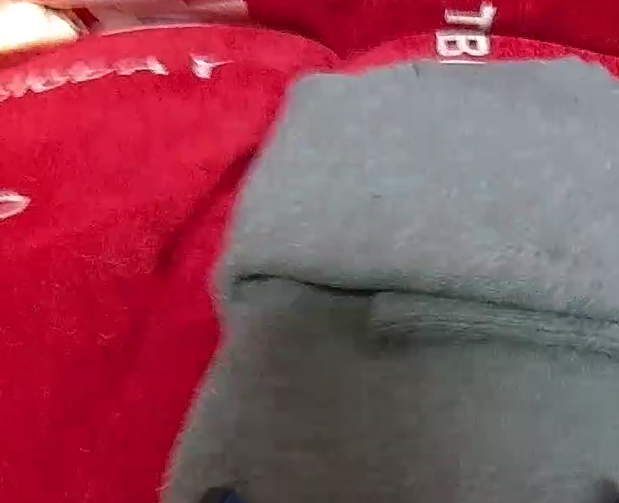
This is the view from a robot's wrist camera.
how much further back is the surface at x=70, y=139 compared to the surface at x=538, y=359 -> 14.2 centimetres
I'd like to know the distance between the surface at x=554, y=322 and the surface at x=70, y=139. -> 25.7 centimetres
What's the z-distance of the surface at x=606, y=447 from the camera? -> 10.0 centimetres
I'm wondering how far the surface at x=538, y=359 is from the surface at x=437, y=422. -> 3.2 centimetres
What depth does the camera see the surface at x=606, y=373 at? -> 11.3 centimetres
What's the camera's distance to the surface at x=554, y=322? -> 12.3 centimetres
